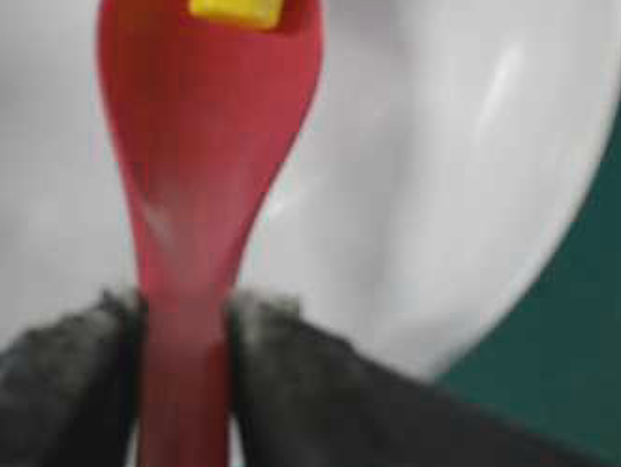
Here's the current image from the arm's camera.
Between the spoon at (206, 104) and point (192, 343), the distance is 0.038 metres.
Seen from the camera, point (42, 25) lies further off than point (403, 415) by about 0.139 metres.
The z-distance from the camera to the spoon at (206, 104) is 0.169 metres.
